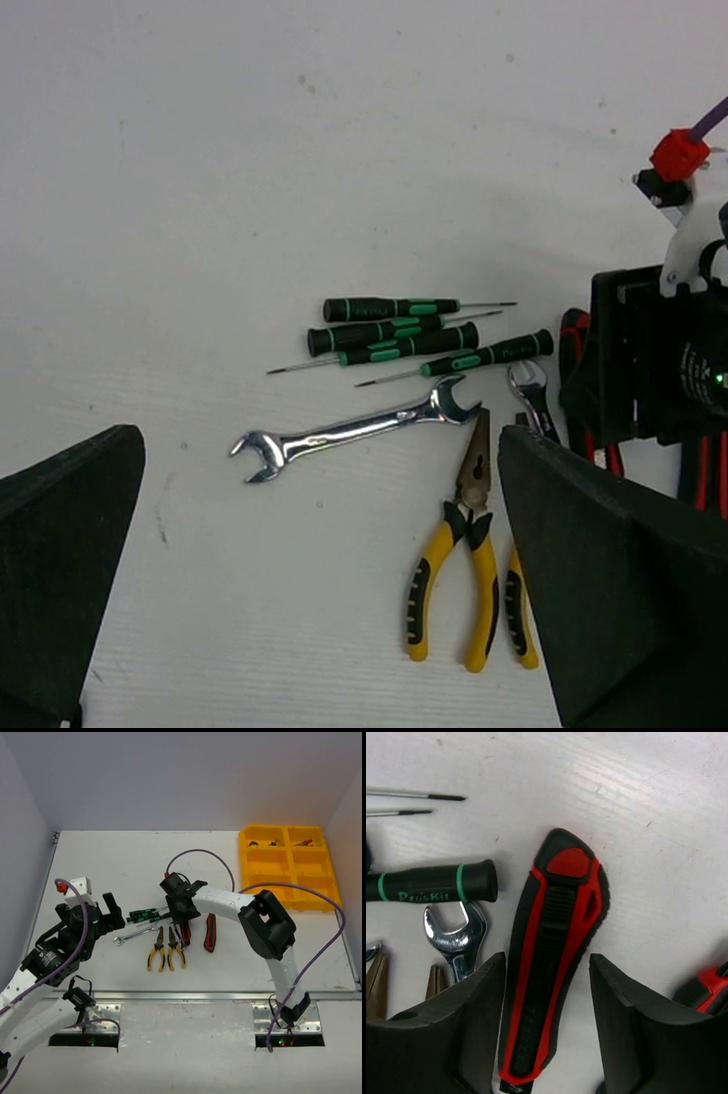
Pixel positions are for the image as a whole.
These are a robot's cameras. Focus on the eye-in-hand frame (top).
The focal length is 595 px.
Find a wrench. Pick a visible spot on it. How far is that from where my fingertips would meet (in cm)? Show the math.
Where the fingertips would meet: at (318, 437), depth ≈ 14.9 cm
Wrench: at (346, 431), depth ≈ 38.4 cm
Ahead = object depth − fingertip depth = 38.4 − 14.9 = 23.5 cm
Right of the fingertips ≈ 0.9 cm
Down from the fingertips ≈ 2.2 cm
Distance = √(ahead² + right² + down²) = √(23.5² + 0.9² + 2.2²) = 23.6 cm
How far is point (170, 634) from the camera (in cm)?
33.5
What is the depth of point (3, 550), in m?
0.09
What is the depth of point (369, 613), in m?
0.36
